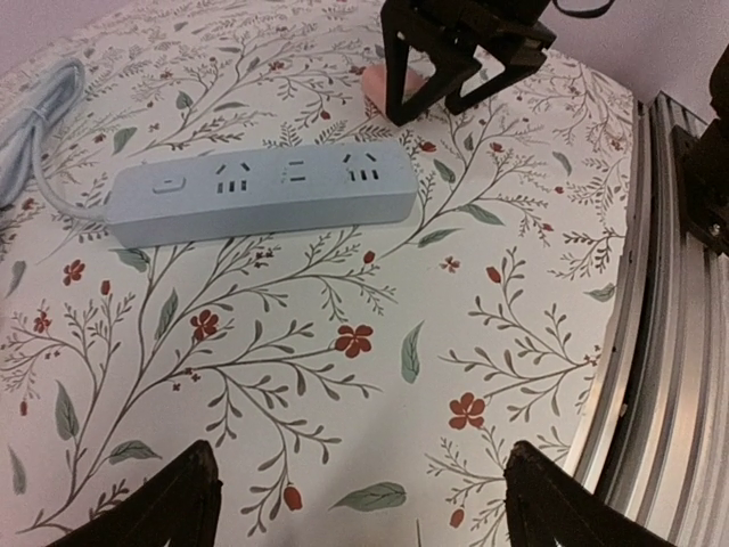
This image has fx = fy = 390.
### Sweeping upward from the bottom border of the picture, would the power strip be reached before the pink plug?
yes

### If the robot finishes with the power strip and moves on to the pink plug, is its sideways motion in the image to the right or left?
right

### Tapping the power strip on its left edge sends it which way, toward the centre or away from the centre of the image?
toward the centre

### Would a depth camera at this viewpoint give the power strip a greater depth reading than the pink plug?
no

